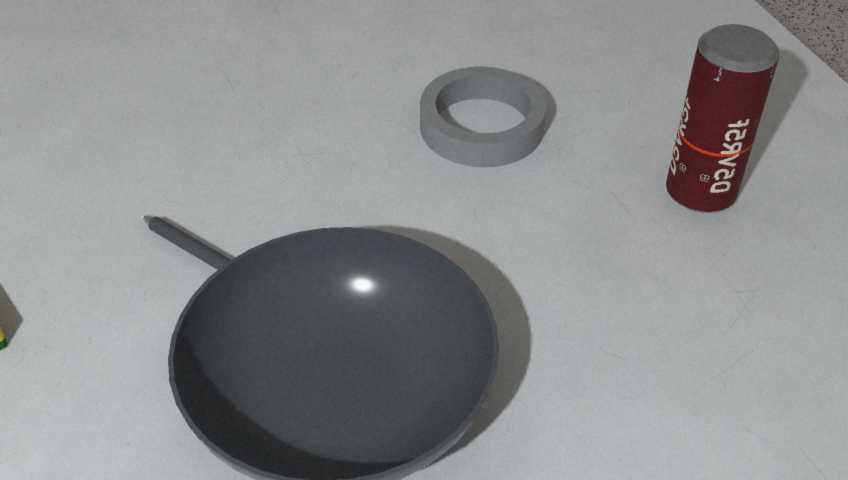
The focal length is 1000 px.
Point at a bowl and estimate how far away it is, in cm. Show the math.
Pixel: (333, 357)
Opposite edges: (169, 353), (498, 353)
Apparent size = 498 - 169 = 329 px
Actual size ≈ 19.1 cm
Distance from the camera = focal length × actual size / apparent size = 1000 × 19.1 / 329 = 58.1 cm
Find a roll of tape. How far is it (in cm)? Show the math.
Pixel: (482, 144)
Opposite edges: (420, 116), (545, 116)
Apparent size = 545 - 420 = 125 px
Actual size ≈ 9.8 cm
Distance from the camera = focal length × actual size / apparent size = 1000 × 9.8 / 125 = 78.4 cm
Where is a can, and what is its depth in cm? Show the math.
Pixel: (721, 116)
Opposite edges: (698, 211), (744, 25)
Apparent size = √((744 - 698)² + (211 - 25)²) = 192 px
Actual size ≈ 13.8 cm
Distance from the camera = focal length × actual size / apparent size = 1000 × 13.8 / 192 = 71.9 cm
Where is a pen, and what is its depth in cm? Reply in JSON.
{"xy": [186, 242], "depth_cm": 70.7}
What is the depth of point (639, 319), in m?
0.670
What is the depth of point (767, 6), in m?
2.562
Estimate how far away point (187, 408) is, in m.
0.566
